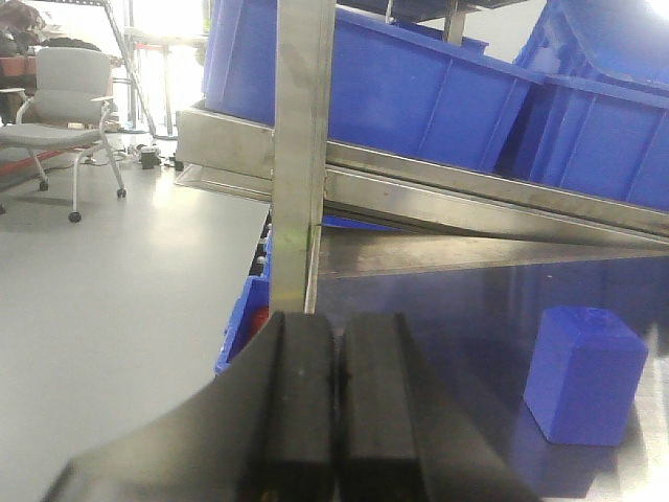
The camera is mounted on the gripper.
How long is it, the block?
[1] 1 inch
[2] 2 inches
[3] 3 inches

[3] 3 inches

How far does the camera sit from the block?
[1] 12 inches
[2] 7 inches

[1] 12 inches

